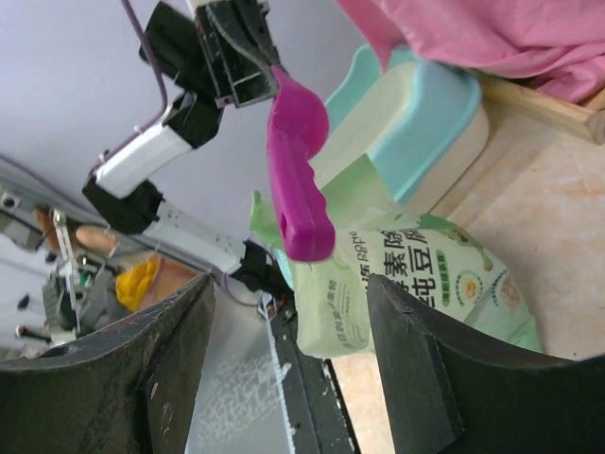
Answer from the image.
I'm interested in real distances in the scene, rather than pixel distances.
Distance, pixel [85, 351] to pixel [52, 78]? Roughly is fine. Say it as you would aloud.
Ninety-five centimetres.
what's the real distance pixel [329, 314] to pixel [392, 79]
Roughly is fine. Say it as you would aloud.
Fifty-seven centimetres.
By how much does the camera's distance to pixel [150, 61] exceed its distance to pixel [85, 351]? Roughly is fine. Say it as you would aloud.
Thirty-six centimetres.
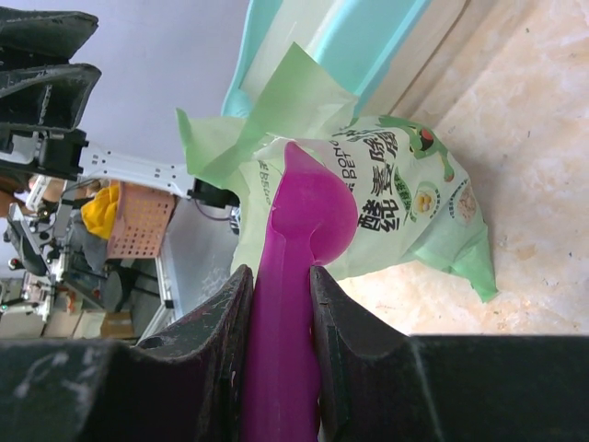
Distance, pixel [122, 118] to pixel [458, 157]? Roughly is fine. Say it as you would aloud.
Seventy-eight centimetres.
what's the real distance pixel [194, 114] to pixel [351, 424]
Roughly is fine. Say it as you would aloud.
Ninety-seven centimetres.
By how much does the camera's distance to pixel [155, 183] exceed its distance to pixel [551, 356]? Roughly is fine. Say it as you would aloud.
Sixty-two centimetres.
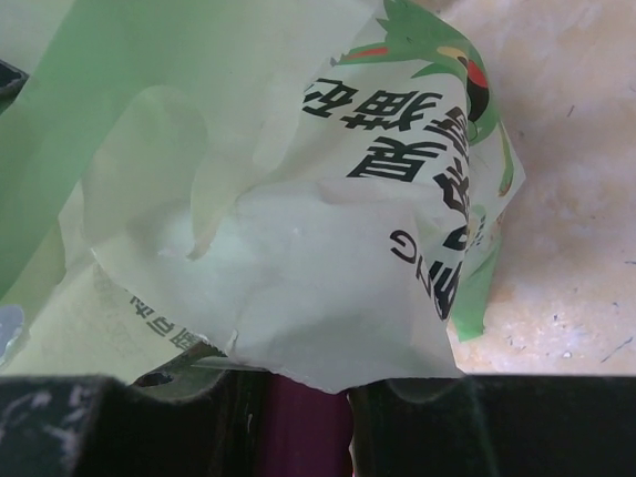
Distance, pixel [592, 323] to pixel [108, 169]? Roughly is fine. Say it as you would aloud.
Twenty-nine centimetres.
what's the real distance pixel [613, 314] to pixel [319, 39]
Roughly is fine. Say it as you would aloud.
Twenty-four centimetres.
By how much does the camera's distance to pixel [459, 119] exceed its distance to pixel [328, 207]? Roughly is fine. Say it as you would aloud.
Four centimetres.
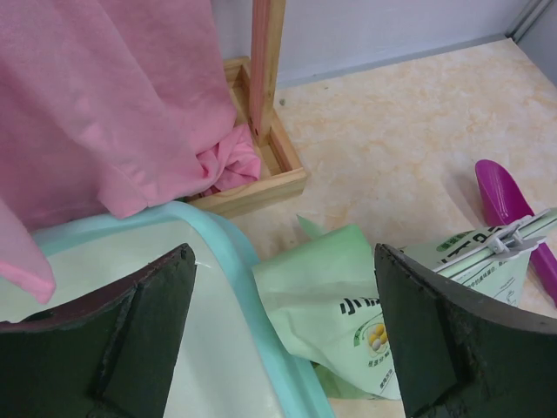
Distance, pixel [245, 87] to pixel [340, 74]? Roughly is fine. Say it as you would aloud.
Nineteen centimetres.
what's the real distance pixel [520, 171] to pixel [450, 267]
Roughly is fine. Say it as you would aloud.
Forty-two centimetres.
